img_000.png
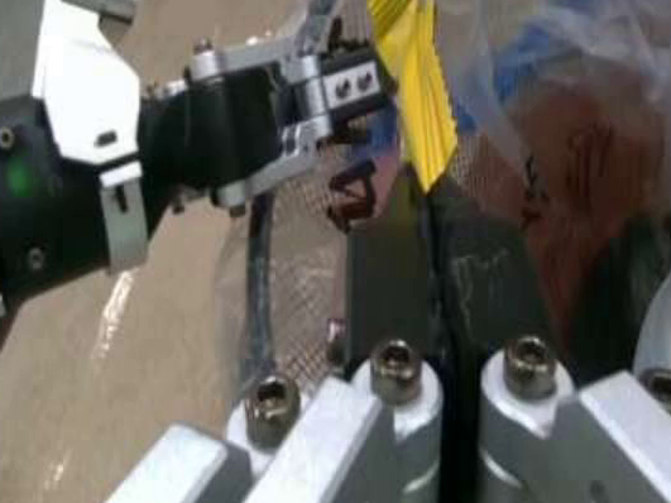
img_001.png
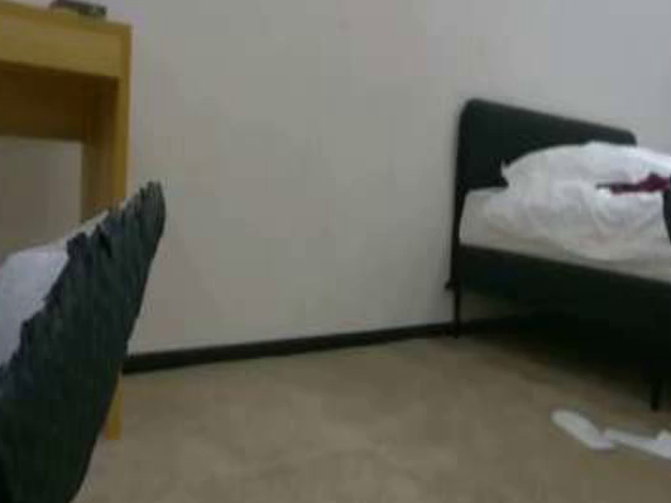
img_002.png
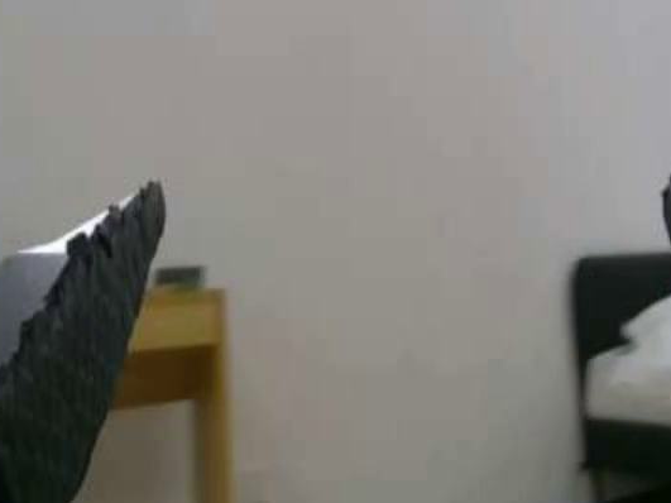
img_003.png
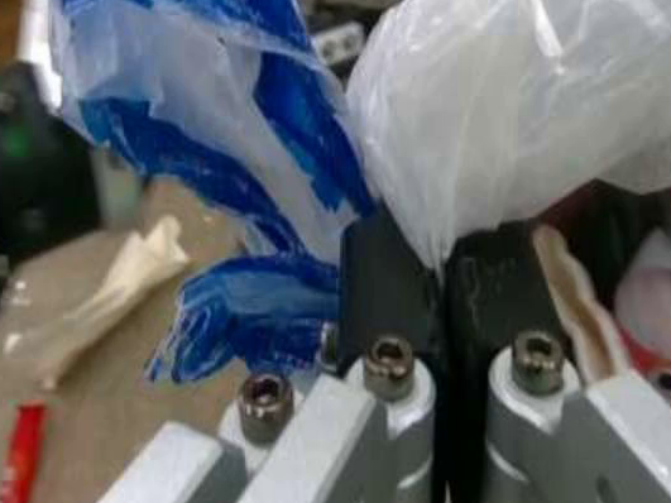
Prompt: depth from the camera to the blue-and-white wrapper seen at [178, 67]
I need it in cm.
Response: 12.0

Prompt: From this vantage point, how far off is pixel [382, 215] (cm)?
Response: 12.3

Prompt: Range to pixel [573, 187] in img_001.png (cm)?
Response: 238.5

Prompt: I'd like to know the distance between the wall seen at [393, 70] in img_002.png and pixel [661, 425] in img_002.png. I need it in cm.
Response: 138.0

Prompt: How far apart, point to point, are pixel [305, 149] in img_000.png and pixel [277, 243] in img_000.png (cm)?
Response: 2.9

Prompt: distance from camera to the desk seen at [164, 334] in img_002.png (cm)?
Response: 156.8

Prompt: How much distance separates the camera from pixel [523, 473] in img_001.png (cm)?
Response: 149.8

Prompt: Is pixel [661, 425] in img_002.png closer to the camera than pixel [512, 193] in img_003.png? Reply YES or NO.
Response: NO.

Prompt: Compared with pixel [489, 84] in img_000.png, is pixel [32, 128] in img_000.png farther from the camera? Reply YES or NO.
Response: NO.

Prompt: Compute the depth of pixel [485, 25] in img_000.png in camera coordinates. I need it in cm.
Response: 26.1

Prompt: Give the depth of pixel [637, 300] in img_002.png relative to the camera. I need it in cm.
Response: 258.8

